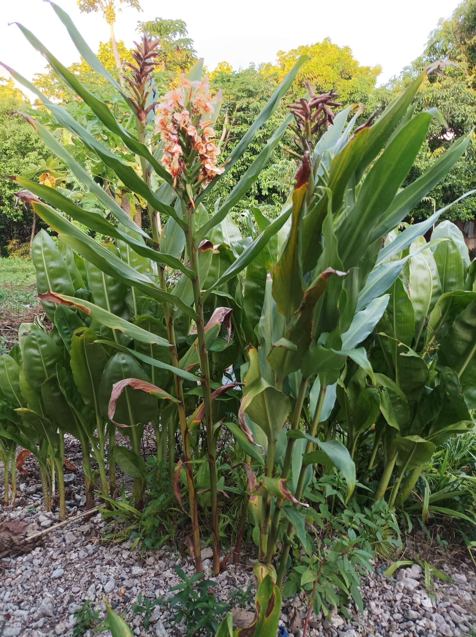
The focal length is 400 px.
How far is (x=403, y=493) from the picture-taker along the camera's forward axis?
1312 millimetres

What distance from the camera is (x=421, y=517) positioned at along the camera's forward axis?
1.36 metres

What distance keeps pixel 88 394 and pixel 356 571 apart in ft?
2.85

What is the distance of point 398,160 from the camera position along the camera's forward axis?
0.58 meters

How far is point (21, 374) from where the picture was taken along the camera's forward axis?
1.23 metres

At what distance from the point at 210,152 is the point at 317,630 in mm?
1101

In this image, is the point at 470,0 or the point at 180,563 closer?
the point at 180,563

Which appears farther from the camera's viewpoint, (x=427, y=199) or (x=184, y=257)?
(x=427, y=199)

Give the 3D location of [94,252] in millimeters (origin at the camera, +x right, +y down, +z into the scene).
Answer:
(-268, -124, 751)

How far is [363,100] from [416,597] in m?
11.9

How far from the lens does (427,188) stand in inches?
26.9

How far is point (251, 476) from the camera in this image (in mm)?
805

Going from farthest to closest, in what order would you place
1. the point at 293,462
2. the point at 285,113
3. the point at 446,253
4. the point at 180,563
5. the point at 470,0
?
the point at 470,0 → the point at 285,113 → the point at 446,253 → the point at 180,563 → the point at 293,462

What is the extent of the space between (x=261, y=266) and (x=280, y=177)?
684 centimetres

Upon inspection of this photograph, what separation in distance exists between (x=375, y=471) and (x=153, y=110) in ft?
4.43

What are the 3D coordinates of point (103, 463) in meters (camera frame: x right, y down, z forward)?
(-0.42, 0.46, 1.26)

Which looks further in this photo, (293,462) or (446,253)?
(446,253)

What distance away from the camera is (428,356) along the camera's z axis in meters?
1.35

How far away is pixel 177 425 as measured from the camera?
131 centimetres

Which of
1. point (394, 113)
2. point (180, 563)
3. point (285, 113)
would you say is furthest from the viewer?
point (285, 113)

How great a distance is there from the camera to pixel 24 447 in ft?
4.33

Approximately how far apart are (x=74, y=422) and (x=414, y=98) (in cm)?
118

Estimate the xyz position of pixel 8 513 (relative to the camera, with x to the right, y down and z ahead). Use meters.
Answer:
(-0.78, 0.66, 1.36)
